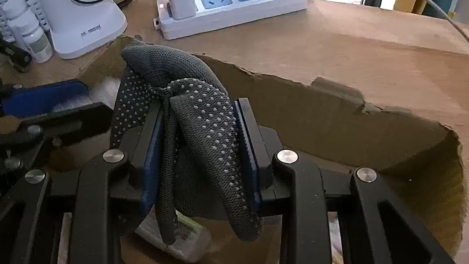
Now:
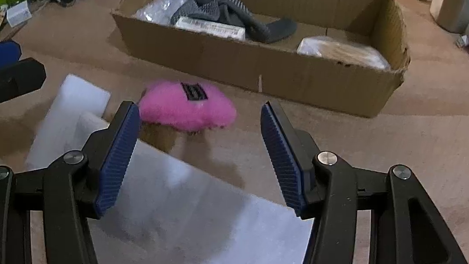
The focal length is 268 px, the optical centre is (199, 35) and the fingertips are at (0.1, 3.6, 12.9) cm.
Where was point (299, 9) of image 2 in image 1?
[315, 136]
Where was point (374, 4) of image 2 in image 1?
[430, 152]
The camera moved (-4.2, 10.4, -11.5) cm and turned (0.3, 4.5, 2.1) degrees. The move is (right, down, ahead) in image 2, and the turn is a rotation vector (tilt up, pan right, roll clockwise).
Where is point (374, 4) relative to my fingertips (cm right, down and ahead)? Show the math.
Match in image 1: (430, 152)
Lens distortion: too large to triangulate
Estimated depth ≈ 24.1 cm
Right of the camera ≈ 18.7 cm
Down from the camera ≈ -3.3 cm
From the fingertips = (right, down, depth) − fingertips = (18.7, -3.3, 24.1) − (0.1, 3.6, 12.9) = (18.6, -6.9, 11.2) cm
If I closed now, would that point be between the fingertips? no
